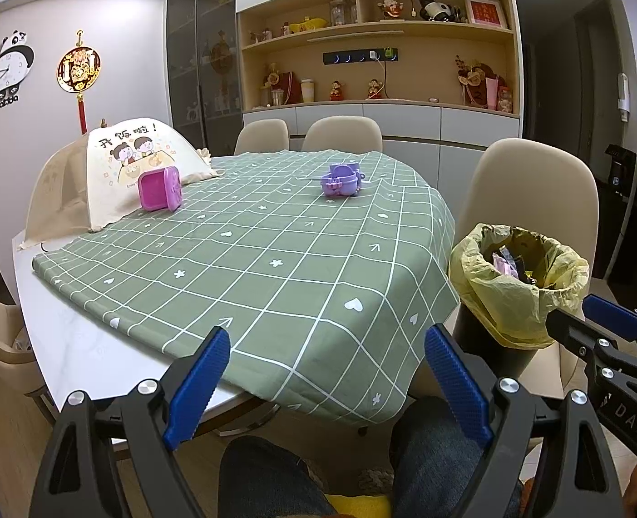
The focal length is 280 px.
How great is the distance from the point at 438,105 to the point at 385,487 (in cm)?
158.7

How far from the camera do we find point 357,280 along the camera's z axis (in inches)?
10.04

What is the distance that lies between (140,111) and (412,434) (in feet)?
8.226

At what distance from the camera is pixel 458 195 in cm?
131.0

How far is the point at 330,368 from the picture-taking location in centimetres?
19.7

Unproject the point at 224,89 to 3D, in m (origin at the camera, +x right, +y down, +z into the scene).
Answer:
(-0.667, -1.192, 1.626)

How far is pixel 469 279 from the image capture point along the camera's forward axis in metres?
0.365

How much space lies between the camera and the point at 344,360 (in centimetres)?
20.7

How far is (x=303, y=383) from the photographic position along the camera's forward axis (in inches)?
7.07

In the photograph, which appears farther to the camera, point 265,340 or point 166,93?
point 166,93

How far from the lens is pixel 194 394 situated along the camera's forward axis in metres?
0.077

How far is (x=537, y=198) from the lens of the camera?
55.2cm

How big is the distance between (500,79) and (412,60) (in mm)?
534

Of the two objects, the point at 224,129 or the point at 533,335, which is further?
the point at 224,129

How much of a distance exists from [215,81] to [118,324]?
202.6 centimetres

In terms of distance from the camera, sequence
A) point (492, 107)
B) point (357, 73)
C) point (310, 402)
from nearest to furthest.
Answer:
point (310, 402) < point (492, 107) < point (357, 73)

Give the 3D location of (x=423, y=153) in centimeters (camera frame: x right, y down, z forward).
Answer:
(53.9, -54.6, 129.8)

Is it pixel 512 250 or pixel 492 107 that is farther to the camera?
pixel 492 107

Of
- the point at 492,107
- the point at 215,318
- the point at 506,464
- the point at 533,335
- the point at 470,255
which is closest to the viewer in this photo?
the point at 506,464

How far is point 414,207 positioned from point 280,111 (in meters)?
1.446

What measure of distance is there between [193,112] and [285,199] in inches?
76.58

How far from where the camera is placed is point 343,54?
1419 millimetres

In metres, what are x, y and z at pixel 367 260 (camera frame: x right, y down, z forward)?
(0.050, 0.001, 0.284)
